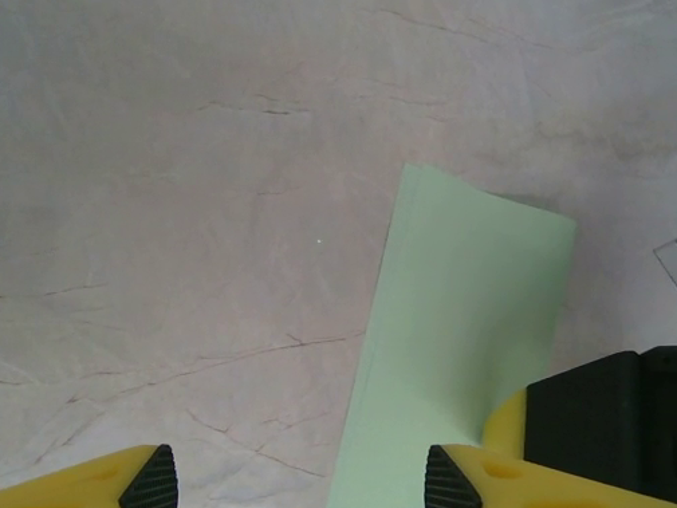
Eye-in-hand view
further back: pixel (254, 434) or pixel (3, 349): pixel (254, 434)
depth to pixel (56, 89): 14 cm
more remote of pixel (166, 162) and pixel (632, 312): pixel (632, 312)
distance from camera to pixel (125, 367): 15 cm
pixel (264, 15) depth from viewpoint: 17 cm
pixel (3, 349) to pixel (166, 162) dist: 7 cm
